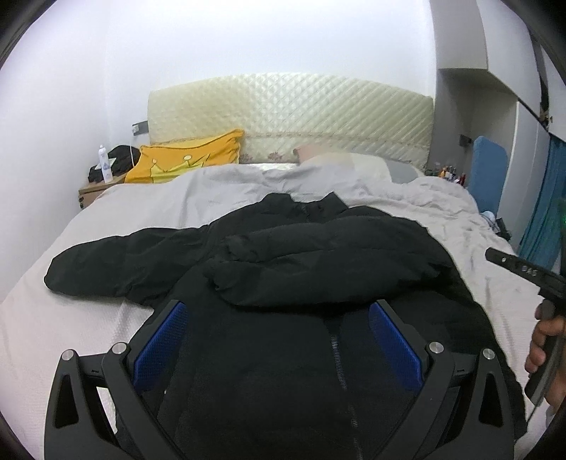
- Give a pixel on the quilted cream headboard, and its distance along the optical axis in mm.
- (290, 117), 1058 millimeters
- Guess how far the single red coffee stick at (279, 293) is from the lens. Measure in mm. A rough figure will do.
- no single red coffee stick in this image
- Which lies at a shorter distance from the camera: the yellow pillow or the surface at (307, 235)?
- the surface at (307, 235)
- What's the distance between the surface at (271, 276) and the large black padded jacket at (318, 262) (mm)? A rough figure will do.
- approx. 65 millimeters
